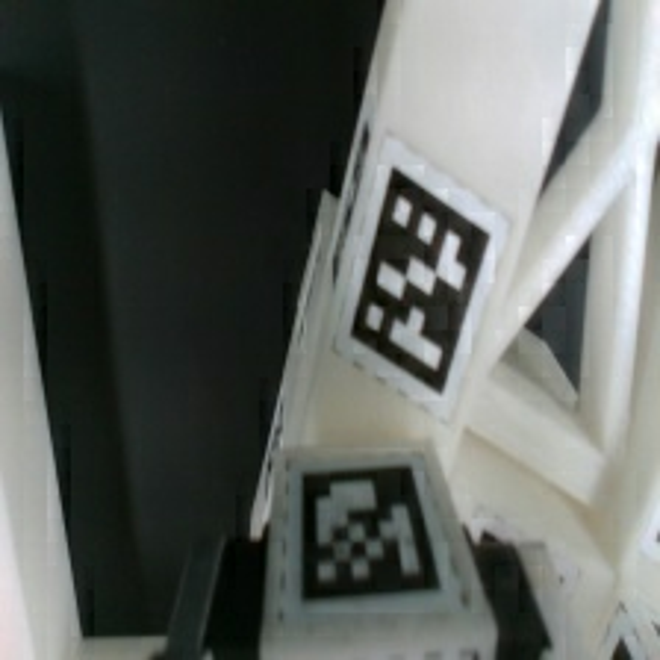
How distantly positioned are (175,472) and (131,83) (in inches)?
3.68

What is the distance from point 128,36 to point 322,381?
0.428 ft

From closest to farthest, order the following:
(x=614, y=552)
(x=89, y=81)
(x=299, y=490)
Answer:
(x=299, y=490)
(x=614, y=552)
(x=89, y=81)

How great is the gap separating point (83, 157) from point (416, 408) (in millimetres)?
150

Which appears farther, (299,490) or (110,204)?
(110,204)

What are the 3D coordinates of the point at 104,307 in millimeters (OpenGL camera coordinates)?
(-94, 4, -191)

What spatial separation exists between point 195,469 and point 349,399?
14.0 centimetres

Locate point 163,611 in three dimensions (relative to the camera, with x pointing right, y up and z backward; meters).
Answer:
(-0.081, -0.077, -0.222)

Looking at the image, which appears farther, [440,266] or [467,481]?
[467,481]

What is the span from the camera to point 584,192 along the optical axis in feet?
0.31

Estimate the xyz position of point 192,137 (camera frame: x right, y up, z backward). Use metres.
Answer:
(-0.054, 0.040, -0.177)

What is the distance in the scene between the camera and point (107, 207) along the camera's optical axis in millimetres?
183

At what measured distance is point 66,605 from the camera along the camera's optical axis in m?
0.21

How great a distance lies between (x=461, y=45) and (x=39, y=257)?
7.03 inches

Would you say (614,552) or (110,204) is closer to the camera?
(614,552)

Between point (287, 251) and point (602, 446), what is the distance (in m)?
0.12

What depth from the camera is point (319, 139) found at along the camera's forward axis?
177 millimetres

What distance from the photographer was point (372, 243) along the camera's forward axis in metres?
0.08

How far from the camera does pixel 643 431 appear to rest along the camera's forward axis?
0.10 metres

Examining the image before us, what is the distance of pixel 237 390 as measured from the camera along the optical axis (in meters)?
0.20

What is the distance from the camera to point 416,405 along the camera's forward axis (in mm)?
90

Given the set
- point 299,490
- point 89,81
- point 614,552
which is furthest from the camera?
point 89,81

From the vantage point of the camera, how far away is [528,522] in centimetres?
10.8
